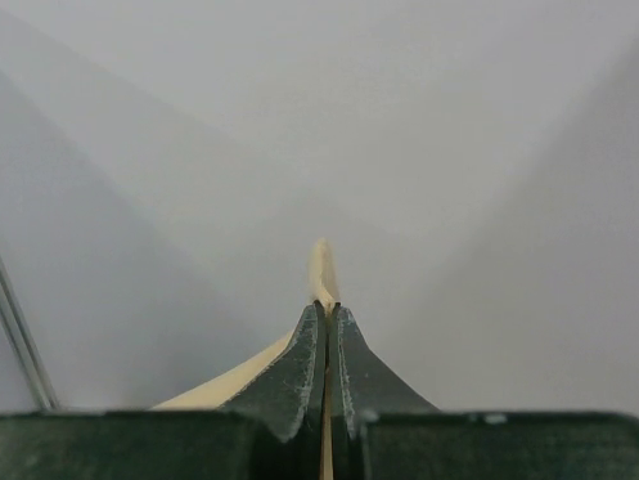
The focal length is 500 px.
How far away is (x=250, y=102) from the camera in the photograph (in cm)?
71.5

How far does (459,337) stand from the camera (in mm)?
780

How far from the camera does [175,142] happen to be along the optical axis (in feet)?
2.534

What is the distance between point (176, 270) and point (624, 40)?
0.728 meters

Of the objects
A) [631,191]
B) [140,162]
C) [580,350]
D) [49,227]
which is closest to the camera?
[631,191]

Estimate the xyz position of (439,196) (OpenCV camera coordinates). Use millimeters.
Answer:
(167, -61, 698)

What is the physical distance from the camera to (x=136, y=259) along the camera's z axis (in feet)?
2.911

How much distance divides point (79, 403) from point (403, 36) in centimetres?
99.4

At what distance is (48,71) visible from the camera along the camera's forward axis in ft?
2.561

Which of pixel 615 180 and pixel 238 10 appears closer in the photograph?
pixel 615 180

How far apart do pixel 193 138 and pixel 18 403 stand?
0.722 meters

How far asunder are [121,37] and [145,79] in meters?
0.063

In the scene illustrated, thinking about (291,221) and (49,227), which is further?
(49,227)

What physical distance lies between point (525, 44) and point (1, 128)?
2.674 feet

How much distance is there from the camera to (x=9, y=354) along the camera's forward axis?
1032 millimetres

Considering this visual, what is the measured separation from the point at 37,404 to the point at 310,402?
122.7cm

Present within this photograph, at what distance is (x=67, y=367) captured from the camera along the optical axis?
105.8 cm

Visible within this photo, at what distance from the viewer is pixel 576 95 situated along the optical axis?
0.600 m

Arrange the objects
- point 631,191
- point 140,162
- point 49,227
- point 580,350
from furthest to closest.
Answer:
point 49,227, point 140,162, point 580,350, point 631,191

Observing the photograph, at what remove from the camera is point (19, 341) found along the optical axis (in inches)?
40.66

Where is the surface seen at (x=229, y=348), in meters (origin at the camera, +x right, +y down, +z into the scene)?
(-0.163, 0.196, 0.915)

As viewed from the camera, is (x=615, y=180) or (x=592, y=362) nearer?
(x=615, y=180)

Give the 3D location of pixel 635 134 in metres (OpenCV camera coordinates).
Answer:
(0.386, -0.129, 0.599)
